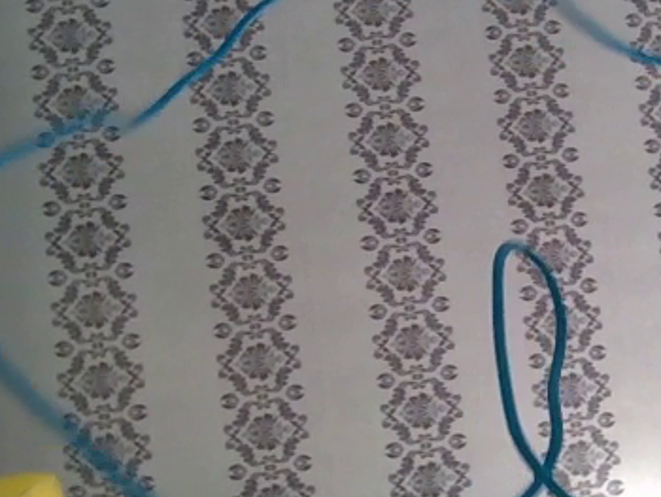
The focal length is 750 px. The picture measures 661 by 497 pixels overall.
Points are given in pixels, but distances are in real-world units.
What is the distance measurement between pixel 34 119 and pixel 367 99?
286mm

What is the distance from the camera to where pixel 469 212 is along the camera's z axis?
2.135 feet

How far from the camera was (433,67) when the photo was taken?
660 millimetres

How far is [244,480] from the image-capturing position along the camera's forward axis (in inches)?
24.79

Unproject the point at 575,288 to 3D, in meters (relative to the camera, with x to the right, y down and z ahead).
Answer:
(0.217, 0.035, 0.647)

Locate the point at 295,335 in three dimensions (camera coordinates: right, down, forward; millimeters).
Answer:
(-29, 74, 641)

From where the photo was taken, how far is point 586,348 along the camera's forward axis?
2.109 ft

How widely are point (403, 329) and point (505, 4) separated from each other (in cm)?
30.8

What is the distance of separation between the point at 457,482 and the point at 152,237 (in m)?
0.34

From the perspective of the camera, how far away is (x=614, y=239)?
0.65 m

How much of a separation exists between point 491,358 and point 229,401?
22.8 centimetres

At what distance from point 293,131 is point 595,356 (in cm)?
33.2

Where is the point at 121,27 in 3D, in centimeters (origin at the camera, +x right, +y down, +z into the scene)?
(-18.1, -19.3, 65.9)

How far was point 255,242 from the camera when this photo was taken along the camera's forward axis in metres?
0.65

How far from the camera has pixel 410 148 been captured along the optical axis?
654mm

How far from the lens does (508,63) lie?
2.169 ft

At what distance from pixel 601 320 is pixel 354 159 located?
0.857 feet

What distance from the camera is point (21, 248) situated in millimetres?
641
